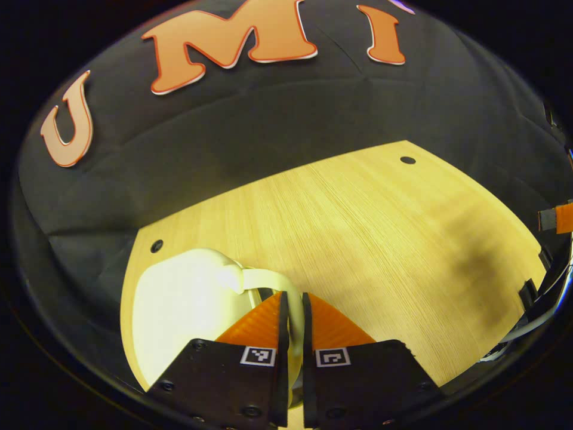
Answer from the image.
From the spot at pixel (355, 350), how far is the spot at pixel (373, 260), in m? A rough figure will do. Number only.
0.25
Identify the one closer to the camera: the spot at pixel (373, 260) or the spot at pixel (406, 307).
spot at pixel (406, 307)
How far back from the lens is the spot at pixel (355, 350), in m? A rough figure will do. Number only.
0.06
Depth reading at the spot at pixel (428, 244), in m? A rough figure will do. Number only.
0.25
Give me the range from the camera to the spot at pixel (375, 273). [m] A rough figure will do. Number only.
0.26
Any idea how far the spot at pixel (406, 307) is from the spot at pixel (428, 244), in m? A rough figure will do. Number only.
0.13
Looking at this photo, would you say the spot at pixel (353, 245) is nearer to the camera than the spot at pixel (153, 242)? (Y/N)
Y
